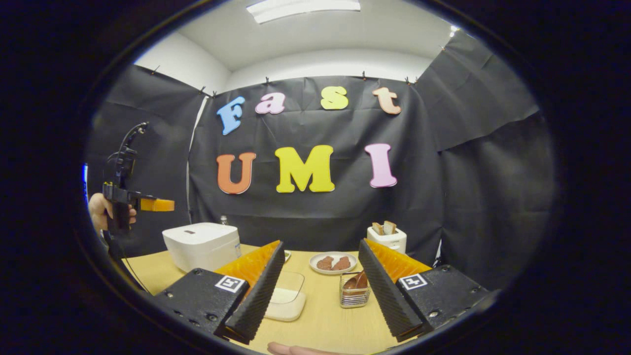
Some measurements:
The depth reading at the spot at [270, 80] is 109.5 cm.
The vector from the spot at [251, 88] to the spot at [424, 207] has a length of 160.7 cm.
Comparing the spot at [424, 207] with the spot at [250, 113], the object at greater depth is the spot at [250, 113].
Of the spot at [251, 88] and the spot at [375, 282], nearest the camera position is the spot at [375, 282].
